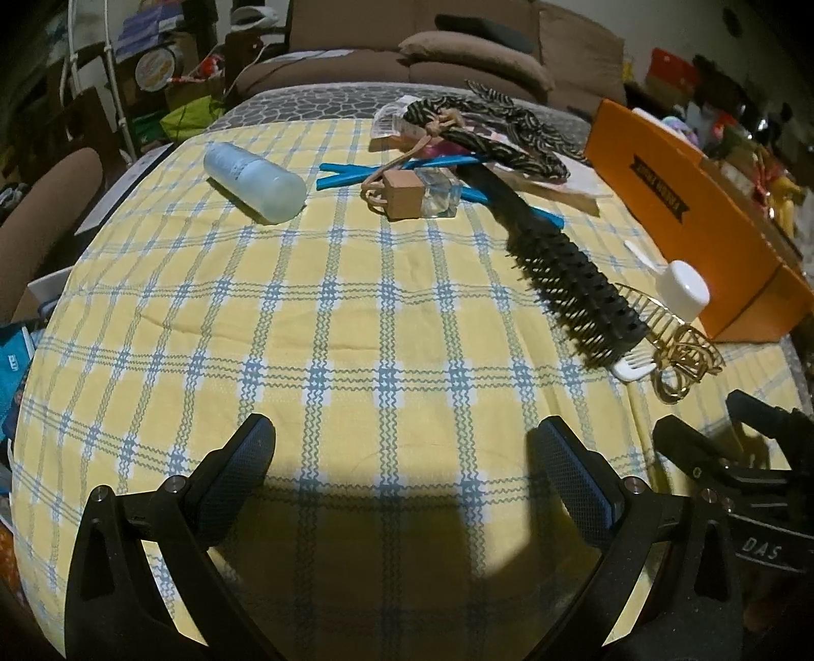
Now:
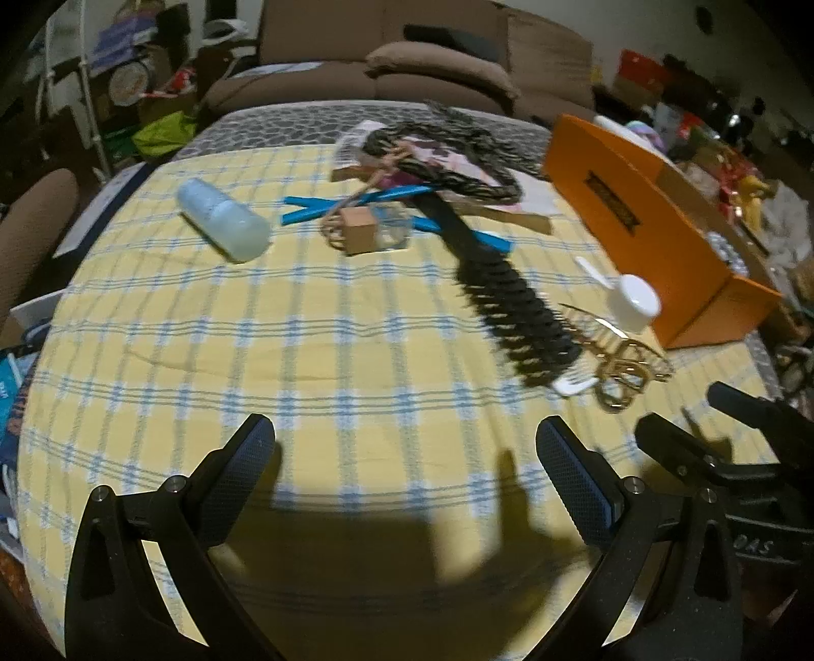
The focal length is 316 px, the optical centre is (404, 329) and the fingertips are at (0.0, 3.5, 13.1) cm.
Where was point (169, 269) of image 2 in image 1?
[191, 231]
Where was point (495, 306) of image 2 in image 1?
[551, 280]
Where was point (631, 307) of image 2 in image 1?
[684, 293]
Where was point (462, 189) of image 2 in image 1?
[510, 162]
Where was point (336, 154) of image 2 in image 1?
[375, 124]
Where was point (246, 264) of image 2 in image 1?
[278, 226]
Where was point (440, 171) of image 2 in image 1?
[489, 141]
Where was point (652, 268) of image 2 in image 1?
[700, 256]
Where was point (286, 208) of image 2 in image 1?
[321, 174]
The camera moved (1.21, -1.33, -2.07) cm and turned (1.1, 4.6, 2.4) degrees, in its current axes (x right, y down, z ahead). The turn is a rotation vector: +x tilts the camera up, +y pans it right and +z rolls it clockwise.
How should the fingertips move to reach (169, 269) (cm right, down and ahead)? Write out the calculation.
Same point in image 1: (191, 231)
Lens distortion: too large to triangulate
Estimated depth ≈ 18.5 cm
Right of the camera ≈ -17.6 cm
Down from the camera ≈ -4.5 cm
From the fingertips = (right, down, depth) - fingertips = (-17.6, -4.5, 18.5) - (0.0, 3.5, 13.1) = (-17.6, -8.0, 5.4) cm
If I closed now, would that point be between the fingertips? no
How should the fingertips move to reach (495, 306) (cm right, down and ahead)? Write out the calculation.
Same point in image 1: (551, 280)
Lens distortion: too large to triangulate
Estimated depth ≈ 19.8 cm
Right of the camera ≈ 5.9 cm
Down from the camera ≈ -1.5 cm
From the fingertips = (right, down, depth) - fingertips = (5.9, -1.5, 19.8) - (0.0, 3.5, 13.1) = (5.9, -5.0, 6.7) cm
If I closed now, would that point be between the fingertips? no
